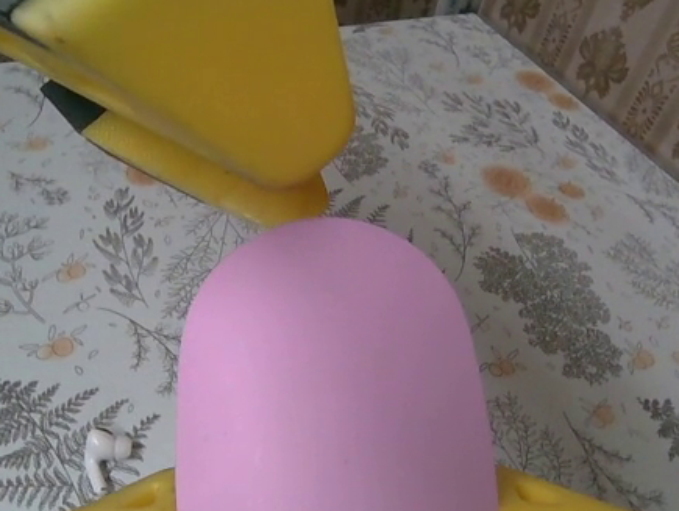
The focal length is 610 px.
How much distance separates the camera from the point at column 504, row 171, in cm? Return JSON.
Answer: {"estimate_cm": 51.5}
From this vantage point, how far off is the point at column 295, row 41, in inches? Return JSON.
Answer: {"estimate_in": 2.8}
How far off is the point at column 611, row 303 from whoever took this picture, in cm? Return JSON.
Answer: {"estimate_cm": 42.3}
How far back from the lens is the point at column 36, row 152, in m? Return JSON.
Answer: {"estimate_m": 0.454}
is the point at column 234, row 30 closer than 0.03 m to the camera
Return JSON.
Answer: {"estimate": false}
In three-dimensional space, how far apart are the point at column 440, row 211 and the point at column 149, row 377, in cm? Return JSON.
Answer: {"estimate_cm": 24.7}
